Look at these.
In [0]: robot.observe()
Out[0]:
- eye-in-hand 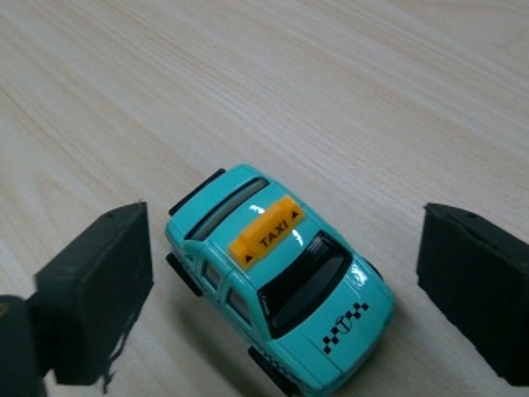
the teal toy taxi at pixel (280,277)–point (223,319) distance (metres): 0.030
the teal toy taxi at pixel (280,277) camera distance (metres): 0.092
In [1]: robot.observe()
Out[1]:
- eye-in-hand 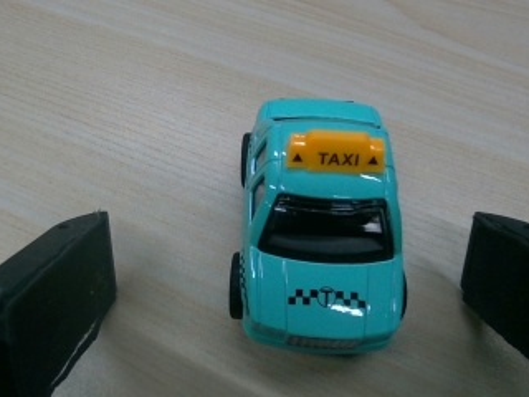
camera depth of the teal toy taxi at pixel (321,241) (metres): 0.077
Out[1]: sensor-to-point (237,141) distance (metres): 0.121
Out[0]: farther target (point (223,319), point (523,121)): point (523,121)
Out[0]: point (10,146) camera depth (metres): 0.144
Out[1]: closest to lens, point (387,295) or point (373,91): point (387,295)
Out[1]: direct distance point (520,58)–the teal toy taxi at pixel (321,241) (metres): 0.127
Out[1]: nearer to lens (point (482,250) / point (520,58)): point (482,250)
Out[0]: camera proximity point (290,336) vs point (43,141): point (290,336)
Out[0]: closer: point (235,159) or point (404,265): point (404,265)
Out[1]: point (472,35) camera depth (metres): 0.148
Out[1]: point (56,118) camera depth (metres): 0.123
